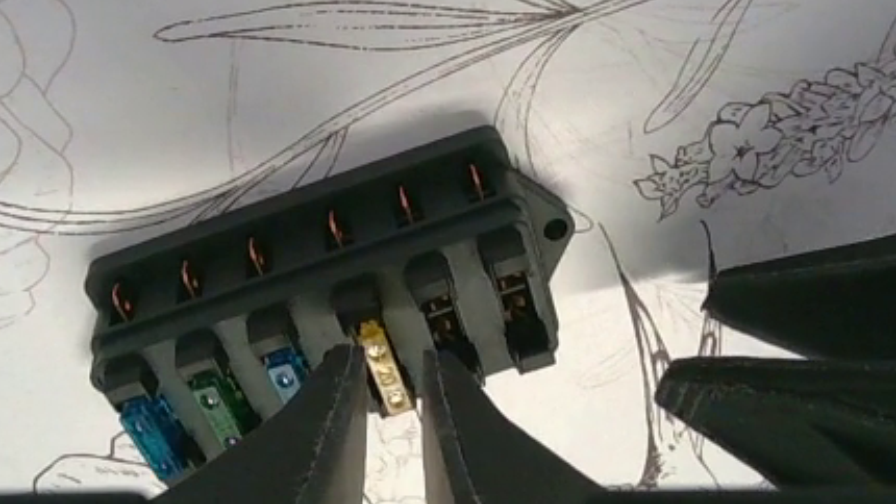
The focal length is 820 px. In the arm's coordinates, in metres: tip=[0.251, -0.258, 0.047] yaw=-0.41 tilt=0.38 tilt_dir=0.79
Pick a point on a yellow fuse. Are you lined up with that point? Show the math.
Yellow fuse: pixel (384, 367)
Spot straight below the gripper: (358, 316)
Offset right in the image: about 0.004 m
Offset up in the image: about -0.012 m
Image right, in the arm's axes = (cos(yaw), sin(yaw)) = (cos(-0.41), sin(-0.41)) = (0.917, -0.399)
Image up, in the arm's axes = (-sin(yaw), cos(yaw)) = (0.399, 0.917)
Move = offset right * image right + offset up * image up = 0.004 * (0.917, -0.399) + (-0.012) * (0.399, 0.917) = (-0.001, -0.013) m
New position = tip + move = (0.251, -0.258) + (-0.001, -0.013) = (0.250, -0.271) m
Distance to move = sqrt((-0.001)^2 + (-0.013)^2) = 0.013 m
Lined up (within 0.02 m)? 0.013 < 0.02, so yes
